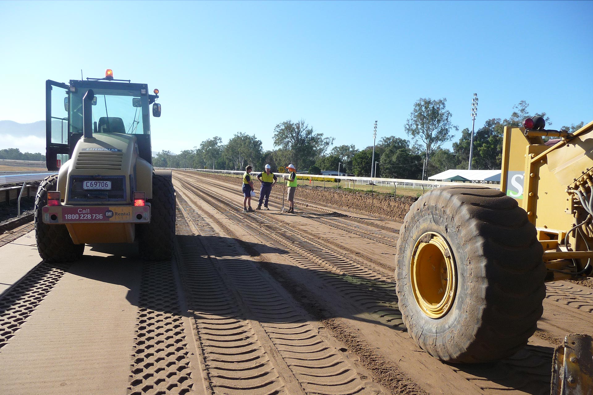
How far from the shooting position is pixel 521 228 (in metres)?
2.74

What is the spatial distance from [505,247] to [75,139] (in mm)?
6982

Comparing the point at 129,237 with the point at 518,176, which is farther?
the point at 129,237

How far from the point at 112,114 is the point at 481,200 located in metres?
6.54

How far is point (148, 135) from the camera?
738cm

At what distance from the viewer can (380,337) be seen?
3869mm

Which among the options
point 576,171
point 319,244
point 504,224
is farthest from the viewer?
point 319,244

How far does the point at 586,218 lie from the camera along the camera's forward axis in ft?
10.6

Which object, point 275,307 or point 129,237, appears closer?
point 275,307

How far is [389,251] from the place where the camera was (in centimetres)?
805

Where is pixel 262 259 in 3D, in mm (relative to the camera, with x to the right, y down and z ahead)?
(-617, 1115, 7125)

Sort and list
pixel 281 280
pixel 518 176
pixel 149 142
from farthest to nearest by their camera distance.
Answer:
pixel 149 142 > pixel 281 280 > pixel 518 176

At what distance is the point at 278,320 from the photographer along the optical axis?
4.30 metres

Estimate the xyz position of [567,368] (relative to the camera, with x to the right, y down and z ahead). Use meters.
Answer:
(1.40, 0.88, 2.05)

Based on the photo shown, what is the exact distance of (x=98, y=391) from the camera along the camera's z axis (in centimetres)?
290

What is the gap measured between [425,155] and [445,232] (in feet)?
243

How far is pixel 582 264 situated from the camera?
344 cm

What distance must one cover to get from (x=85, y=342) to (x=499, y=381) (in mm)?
3582

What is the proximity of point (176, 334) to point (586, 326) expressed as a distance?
4.23 metres

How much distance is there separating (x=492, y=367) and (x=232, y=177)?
156ft

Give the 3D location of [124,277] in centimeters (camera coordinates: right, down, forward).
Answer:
(-251, 118, 581)

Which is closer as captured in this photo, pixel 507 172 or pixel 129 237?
pixel 507 172

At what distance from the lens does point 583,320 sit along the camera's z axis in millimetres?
4355
